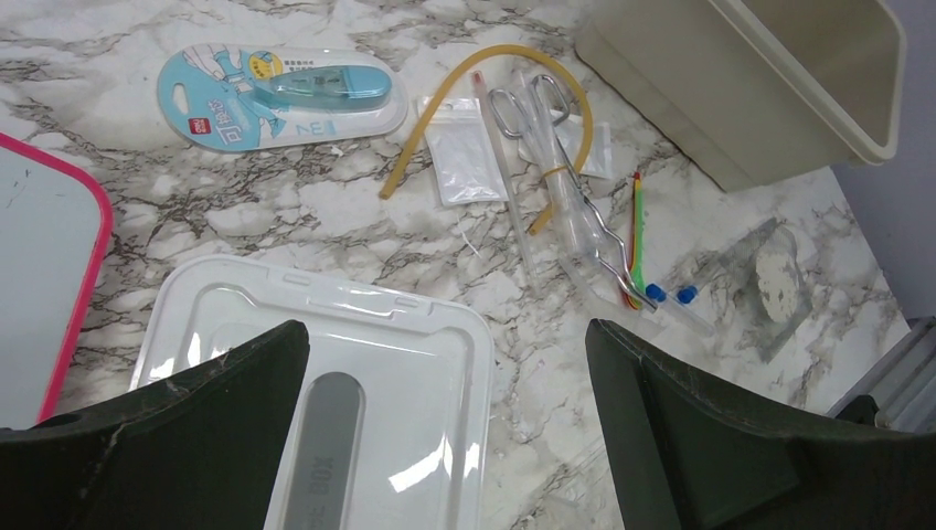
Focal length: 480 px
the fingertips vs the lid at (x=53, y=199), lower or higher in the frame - lower
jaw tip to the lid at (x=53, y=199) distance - 213 millimetres
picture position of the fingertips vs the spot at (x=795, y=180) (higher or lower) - lower
